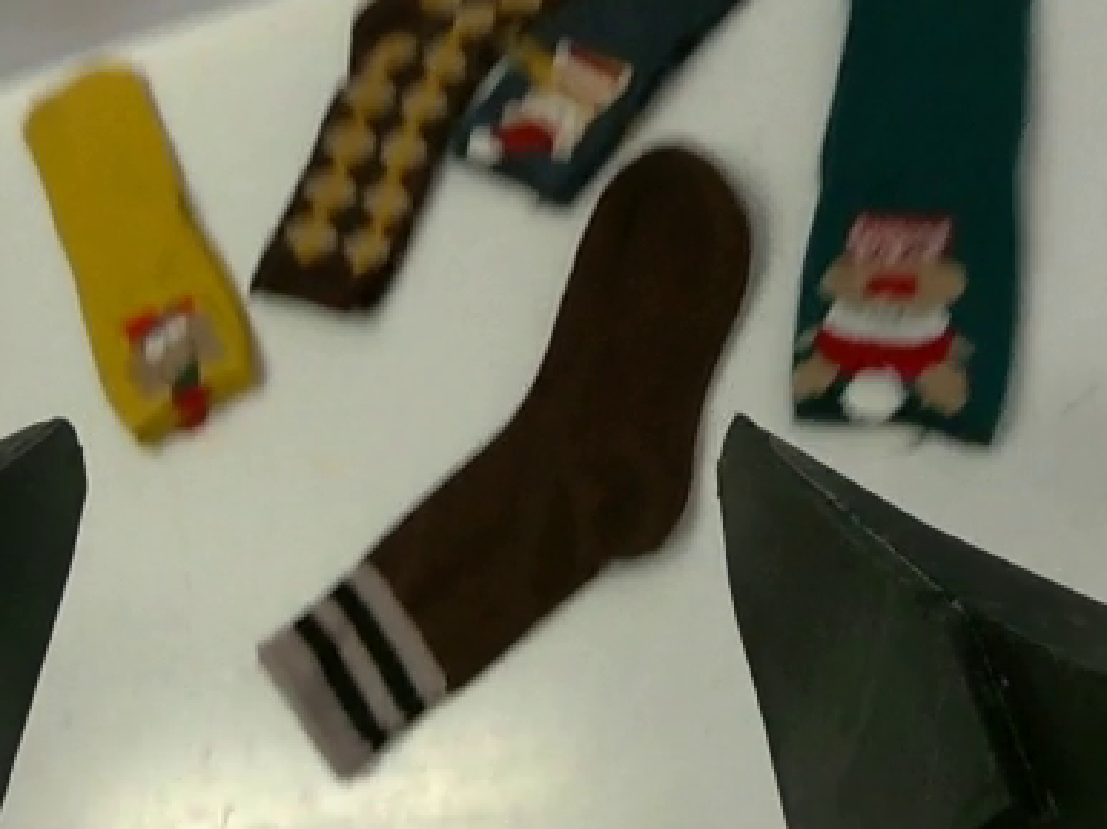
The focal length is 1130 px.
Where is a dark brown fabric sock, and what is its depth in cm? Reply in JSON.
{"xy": [423, 44], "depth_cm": 62.4}
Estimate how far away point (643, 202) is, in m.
0.52
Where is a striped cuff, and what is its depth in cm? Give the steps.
Position in the image: (351, 664)
Edge pixels: (307, 611), (402, 730)
Size in the image = √((402 − 307)² + (730 − 611)²) = 152 px
Real size ≈ 6.6 cm
Distance = focal length × real size / size in the image = 1130 × 6.6 / 152 = 49.1 cm
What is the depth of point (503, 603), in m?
0.47
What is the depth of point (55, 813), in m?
0.50
